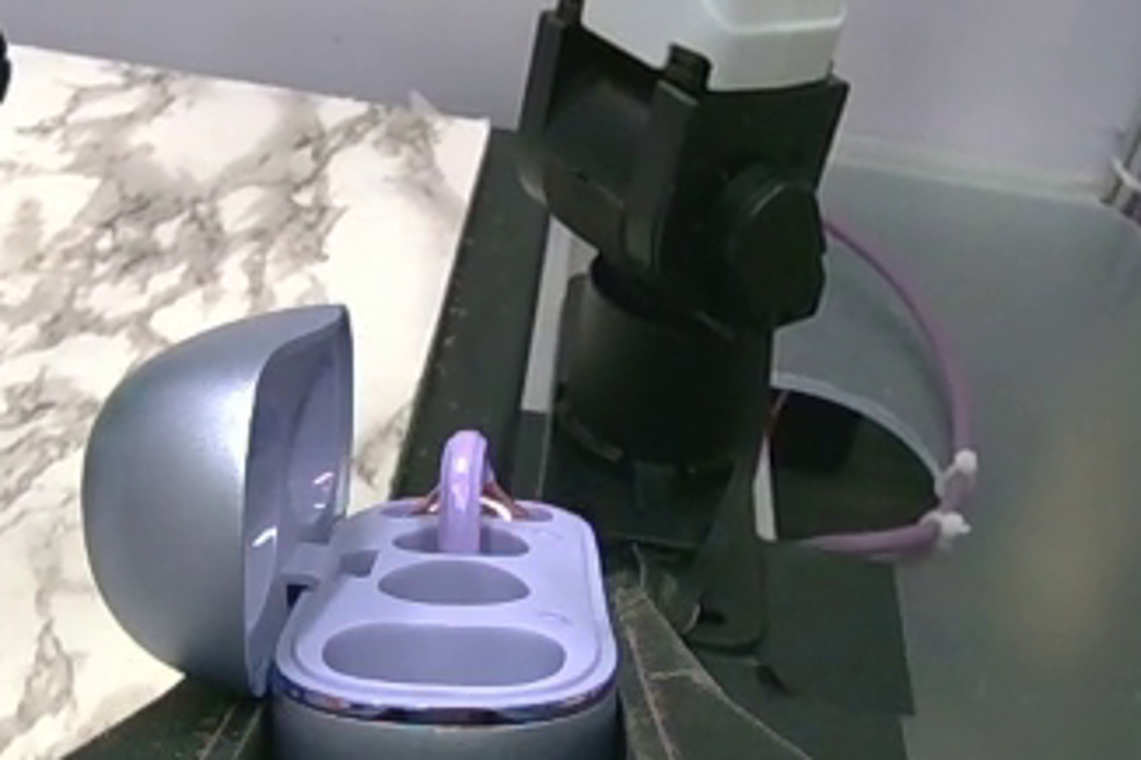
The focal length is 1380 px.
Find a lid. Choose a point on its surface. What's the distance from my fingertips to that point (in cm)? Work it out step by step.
Where the fingertips would meet: at (461, 627), depth ≈ 14.9 cm
Lid: at (218, 446), depth ≈ 9.7 cm
Ahead = object depth - fingertip depth = 9.7 - 14.9 = -5.2 cm
Right of the fingertips ≈ -1.5 cm
Down from the fingertips ≈ -1.9 cm
Total distance = √(ahead² + right² + down²) = √((-5.2)² + (-1.5)² + (-1.9)²) = 5.7 cm
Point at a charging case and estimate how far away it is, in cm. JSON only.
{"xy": [446, 709], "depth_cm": 9.6}
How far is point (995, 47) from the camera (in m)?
0.667
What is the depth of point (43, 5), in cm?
69.6
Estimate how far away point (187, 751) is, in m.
0.099
